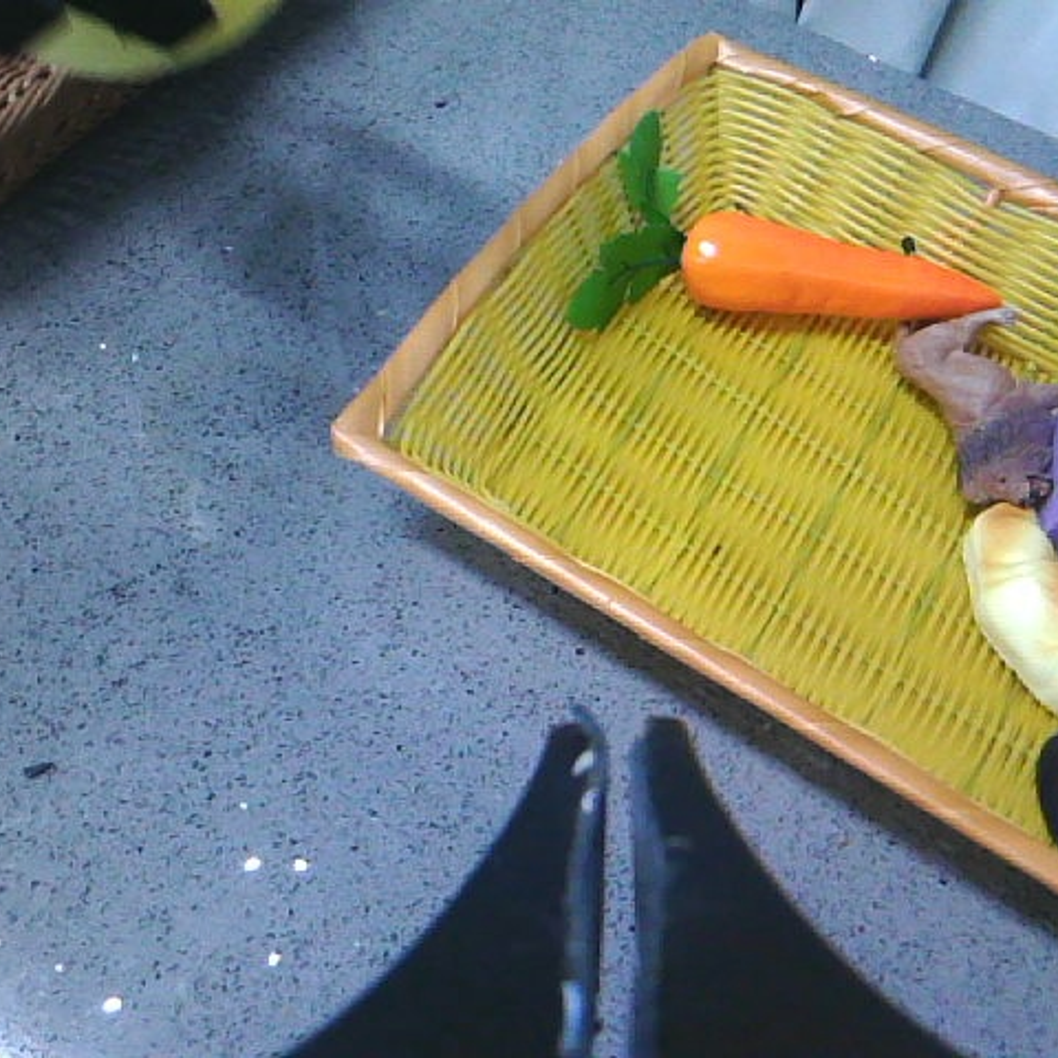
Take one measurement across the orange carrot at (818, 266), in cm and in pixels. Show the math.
Actual size ~ 12.3 cm
Endpoints: (681, 258), (963, 275)
Size in the image = sqrt((963 - 681)**2 + (275 - 258)**2) = 283 px
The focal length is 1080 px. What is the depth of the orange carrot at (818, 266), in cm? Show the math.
Depth = focal length * actual size / size in the image = 1080 * 12.3 / 283 = 46.9 cm
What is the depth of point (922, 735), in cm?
38.7
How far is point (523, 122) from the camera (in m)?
0.552
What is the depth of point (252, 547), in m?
0.404
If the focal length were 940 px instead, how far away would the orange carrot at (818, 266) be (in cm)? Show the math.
Depth = focal length * actual size / size in the image = 940 * 12.3 / 283 = 40.9 cm
